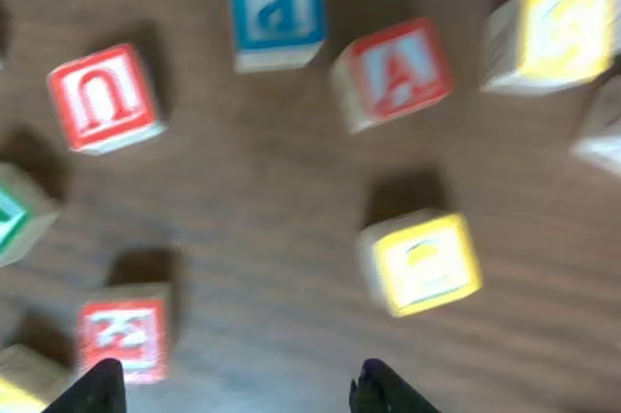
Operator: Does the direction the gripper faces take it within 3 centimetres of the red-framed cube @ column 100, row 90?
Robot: no
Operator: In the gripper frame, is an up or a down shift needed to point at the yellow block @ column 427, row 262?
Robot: down
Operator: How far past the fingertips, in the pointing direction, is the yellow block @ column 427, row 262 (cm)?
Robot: approx. 8.7 centimetres
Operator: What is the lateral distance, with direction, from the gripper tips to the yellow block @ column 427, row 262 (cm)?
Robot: right 6.9 centimetres
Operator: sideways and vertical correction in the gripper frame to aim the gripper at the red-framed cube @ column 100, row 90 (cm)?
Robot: left 4.7 centimetres / up 2.7 centimetres
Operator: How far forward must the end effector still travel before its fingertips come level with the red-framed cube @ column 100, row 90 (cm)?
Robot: approx. 11.2 centimetres
